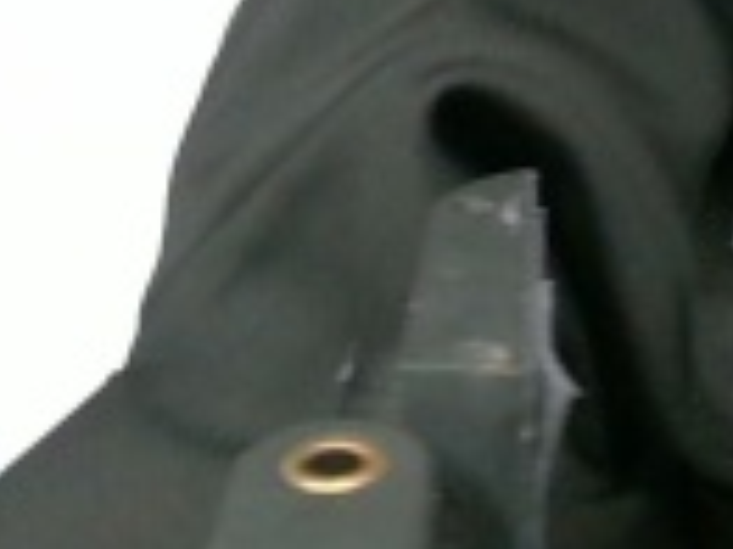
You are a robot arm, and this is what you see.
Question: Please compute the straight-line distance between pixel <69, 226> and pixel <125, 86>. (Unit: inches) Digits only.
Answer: 1.7

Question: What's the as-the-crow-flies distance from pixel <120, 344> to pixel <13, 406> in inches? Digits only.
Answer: 0.8

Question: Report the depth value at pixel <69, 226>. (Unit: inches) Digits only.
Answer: 10.1

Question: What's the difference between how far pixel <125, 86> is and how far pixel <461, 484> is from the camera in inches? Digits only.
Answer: 8.3

